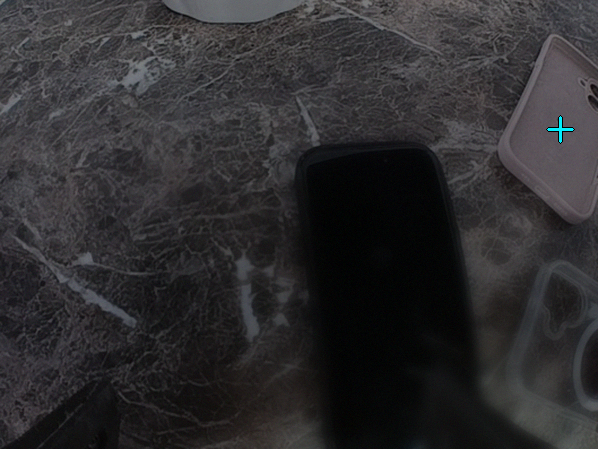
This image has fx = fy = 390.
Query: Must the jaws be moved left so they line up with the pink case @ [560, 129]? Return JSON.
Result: {"estimate": false}
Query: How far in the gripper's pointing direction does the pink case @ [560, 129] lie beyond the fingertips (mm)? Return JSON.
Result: {"estimate_mm": 143}
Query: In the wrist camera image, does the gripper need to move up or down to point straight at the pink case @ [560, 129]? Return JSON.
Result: {"estimate": "up"}
